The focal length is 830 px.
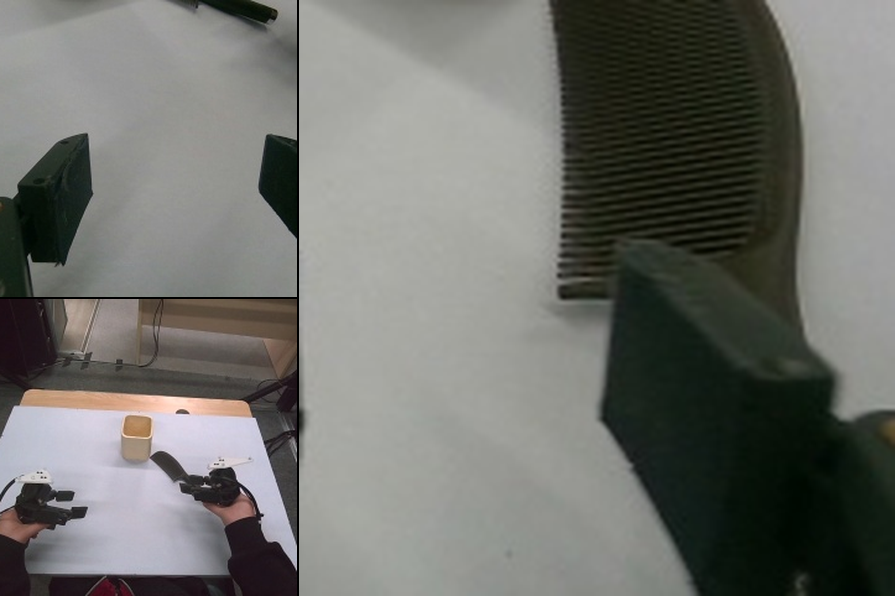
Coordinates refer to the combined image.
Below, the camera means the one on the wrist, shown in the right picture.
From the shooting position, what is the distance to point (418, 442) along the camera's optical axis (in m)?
0.164

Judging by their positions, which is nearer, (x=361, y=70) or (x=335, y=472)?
(x=335, y=472)

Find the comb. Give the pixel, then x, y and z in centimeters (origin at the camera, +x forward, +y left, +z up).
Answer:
[677,116], at (19.6, -1.6, 4.1)

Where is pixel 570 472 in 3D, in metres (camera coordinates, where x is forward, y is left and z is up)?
(0.160, 0.006, -0.033)

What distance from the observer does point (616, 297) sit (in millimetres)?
106

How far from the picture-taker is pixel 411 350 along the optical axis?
0.174m

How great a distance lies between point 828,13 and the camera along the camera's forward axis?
219 mm

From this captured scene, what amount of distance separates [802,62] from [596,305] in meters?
0.080

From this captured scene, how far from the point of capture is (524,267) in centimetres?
18.5

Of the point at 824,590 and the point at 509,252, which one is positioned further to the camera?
the point at 509,252

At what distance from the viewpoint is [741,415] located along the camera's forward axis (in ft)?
0.267

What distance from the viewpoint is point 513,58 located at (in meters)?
0.218

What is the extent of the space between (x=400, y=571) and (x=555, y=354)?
5.4 centimetres

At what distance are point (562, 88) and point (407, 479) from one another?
10.3cm

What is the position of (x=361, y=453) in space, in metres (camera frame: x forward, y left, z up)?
(0.162, 0.048, -0.032)

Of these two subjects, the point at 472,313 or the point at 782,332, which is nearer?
the point at 782,332

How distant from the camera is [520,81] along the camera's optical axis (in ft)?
0.700
